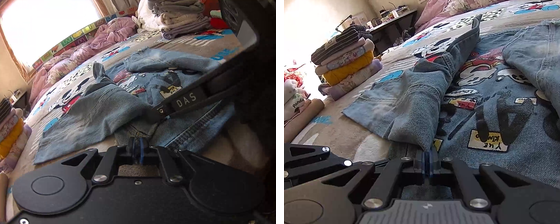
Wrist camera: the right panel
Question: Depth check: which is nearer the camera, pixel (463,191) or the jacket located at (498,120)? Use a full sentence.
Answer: Of the two, pixel (463,191) and the jacket located at (498,120), the one nearest the camera is pixel (463,191).

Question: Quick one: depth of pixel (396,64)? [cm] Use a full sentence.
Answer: From the viewpoint of this photo, pixel (396,64) is 55.2 cm away.

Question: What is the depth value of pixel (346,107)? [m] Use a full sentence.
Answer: From the lens, pixel (346,107) is about 0.380 m away.

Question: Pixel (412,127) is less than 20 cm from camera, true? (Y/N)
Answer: Y.

